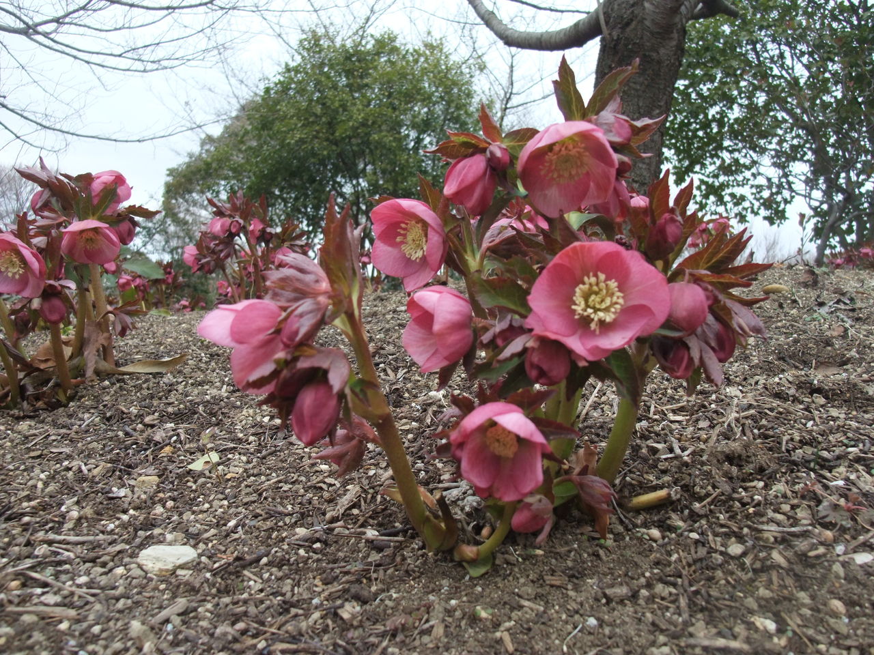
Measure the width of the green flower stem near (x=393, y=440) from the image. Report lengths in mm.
10 millimetres
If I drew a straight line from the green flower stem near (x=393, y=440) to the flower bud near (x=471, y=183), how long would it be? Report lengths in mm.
135 millimetres
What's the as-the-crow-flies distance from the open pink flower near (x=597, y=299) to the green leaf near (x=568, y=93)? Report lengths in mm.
112 millimetres
